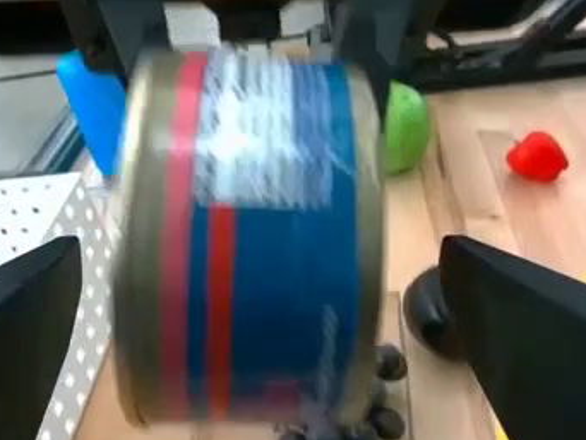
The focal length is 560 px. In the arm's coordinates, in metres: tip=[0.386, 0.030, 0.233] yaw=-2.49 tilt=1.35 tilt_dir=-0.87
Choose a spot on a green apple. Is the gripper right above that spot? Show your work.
Green apple: at (406, 108)
Going straight down, the gripper lands at: (263, 255)
Offset right in the picture ≈ 0.118 m
Offset up in the picture ≈ 0.348 m
Picture right, in the arm's axes = (cos(yaw), sin(yaw)) = (cos(-2.49), sin(-2.49)) = (-0.795, -0.606)
Picture up, in the arm's axes = (-sin(yaw), cos(yaw)) = (0.606, -0.795)
Move = offset right × picture right + offset up × picture up = 0.118 × (-0.795, -0.606) + 0.348 × (0.606, -0.795) = (0.117, -0.348) m
New position = tip + move = (0.386, 0.030) + (0.117, -0.348) = (0.503, -0.318) m
Length of the move = √(0.117² + (-0.348)²) = 0.367 m
Lined up (within 0.02 m)? 0.367 ≥ 0.02, so no
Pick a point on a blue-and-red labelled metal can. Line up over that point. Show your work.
Blue-and-red labelled metal can: at (247, 276)
Going straight down, the gripper lands at: (263, 255)
Offset right in the picture ≈ -0.002 m
Offset up in the picture ≈ -0.017 m
Picture right, in the arm's axes = (cos(yaw), sin(yaw)) = (cos(-2.49), sin(-2.49)) = (-0.795, -0.606)
Picture up, in the arm's axes = (-sin(yaw), cos(yaw)) = (0.606, -0.795)
Move = offset right × picture right + offset up × picture up = -0.002 × (-0.795, -0.606) + (-0.017) × (0.606, -0.795) = (-0.009, 0.015) m
New position = tip + move = (0.386, 0.030) + (-0.009, 0.015) = (0.377, 0.045) m
Length of the move = √((-0.009)² + 0.015²) = 0.017 m
Lined up before moving (within 0.02 m)? 0.017 < 0.02, so yes
